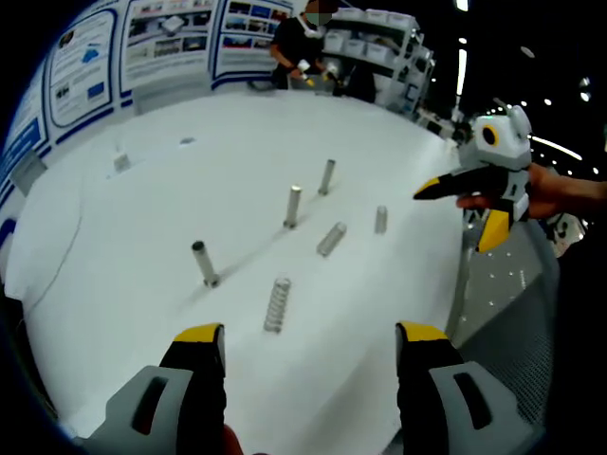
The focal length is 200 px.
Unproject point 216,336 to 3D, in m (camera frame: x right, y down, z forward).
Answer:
(-0.046, 0.054, 0.086)

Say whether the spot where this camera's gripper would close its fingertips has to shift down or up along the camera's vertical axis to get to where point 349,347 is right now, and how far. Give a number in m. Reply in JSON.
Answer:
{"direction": "down", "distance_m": 0.049}

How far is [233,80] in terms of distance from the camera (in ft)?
5.590

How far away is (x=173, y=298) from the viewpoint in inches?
6.28

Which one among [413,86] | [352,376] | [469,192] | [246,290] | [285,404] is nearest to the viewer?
[285,404]

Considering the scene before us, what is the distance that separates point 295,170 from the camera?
351mm

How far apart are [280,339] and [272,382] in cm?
4.1

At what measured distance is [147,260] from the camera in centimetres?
17.7

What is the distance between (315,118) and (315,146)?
0.292 meters

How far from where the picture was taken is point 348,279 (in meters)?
0.216

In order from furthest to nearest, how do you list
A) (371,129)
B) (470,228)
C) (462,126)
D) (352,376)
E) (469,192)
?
(462,126) → (371,129) → (470,228) → (469,192) → (352,376)

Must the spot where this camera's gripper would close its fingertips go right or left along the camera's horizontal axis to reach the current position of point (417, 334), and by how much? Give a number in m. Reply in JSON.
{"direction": "right", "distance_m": 0.053}

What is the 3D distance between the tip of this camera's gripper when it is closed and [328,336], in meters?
0.067

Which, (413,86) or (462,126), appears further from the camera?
(462,126)

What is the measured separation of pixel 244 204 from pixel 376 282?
0.199 meters

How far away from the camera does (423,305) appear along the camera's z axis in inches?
8.08

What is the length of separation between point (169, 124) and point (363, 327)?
71.3cm

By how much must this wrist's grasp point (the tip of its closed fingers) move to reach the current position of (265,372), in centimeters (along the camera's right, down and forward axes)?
(-3.8, 5.8, 2.0)

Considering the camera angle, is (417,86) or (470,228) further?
(417,86)

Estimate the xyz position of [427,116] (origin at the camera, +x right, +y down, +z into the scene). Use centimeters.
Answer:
(317.2, -306.8, 396.8)

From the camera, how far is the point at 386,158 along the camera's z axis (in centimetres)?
49.4

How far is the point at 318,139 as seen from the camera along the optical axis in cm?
48.4

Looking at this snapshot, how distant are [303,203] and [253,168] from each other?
0.121 m

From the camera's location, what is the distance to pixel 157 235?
0.663 feet

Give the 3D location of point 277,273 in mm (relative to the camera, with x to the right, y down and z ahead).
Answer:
(-31, 43, 205)

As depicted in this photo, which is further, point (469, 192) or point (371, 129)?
point (371, 129)

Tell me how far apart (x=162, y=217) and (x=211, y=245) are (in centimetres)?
9.4
